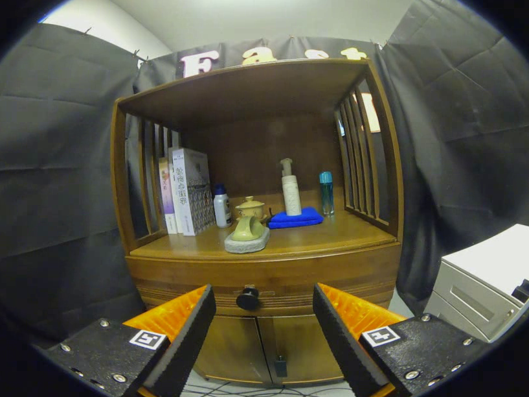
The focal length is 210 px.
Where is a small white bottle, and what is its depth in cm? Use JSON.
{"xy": [221, 200], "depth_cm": 58.9}
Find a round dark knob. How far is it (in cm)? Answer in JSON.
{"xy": [247, 301], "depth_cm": 32.5}
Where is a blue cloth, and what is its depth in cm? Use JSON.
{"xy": [282, 220], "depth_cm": 54.1}
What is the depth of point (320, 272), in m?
0.332
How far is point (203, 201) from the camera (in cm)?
61.0
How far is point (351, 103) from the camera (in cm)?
44.0
